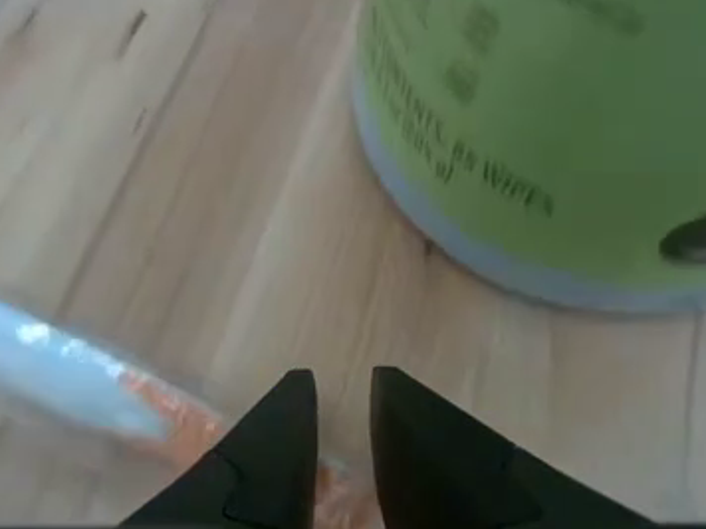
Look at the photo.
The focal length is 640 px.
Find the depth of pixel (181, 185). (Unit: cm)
It's roughly 13.8 centimetres from the lens.
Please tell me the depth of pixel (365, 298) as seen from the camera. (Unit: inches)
The depth is 5.1 inches.
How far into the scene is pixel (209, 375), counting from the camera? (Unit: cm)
About 12.0 centimetres from the camera.
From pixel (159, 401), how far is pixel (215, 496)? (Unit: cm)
About 5.9 centimetres.
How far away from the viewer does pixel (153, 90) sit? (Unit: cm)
Pixel (153, 90) sits about 14.9 centimetres away.
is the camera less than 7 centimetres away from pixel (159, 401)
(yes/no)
No
